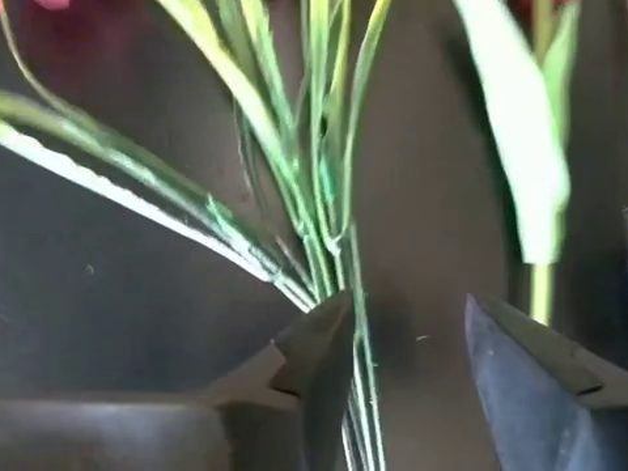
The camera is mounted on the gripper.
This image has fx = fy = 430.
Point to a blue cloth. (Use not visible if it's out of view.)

not visible

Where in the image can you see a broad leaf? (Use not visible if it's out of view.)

(518, 145)

